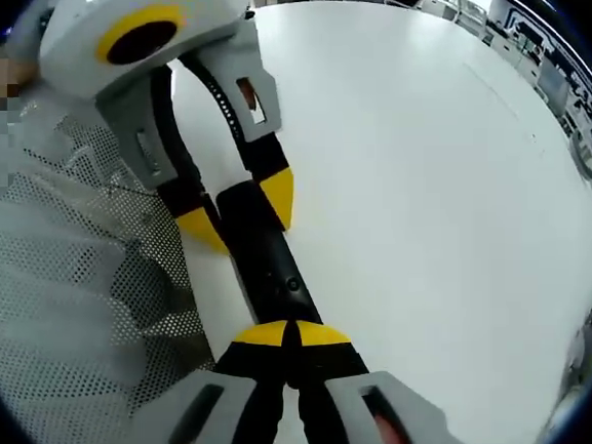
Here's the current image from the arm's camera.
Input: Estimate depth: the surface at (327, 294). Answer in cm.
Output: 14.3 cm
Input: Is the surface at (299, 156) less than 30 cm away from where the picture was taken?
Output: yes
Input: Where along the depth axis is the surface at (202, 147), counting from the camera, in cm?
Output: 19.7 cm
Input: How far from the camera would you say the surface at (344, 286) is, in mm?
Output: 144 mm
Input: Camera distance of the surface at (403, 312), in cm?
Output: 13.3 cm
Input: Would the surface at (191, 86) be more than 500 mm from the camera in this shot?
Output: no
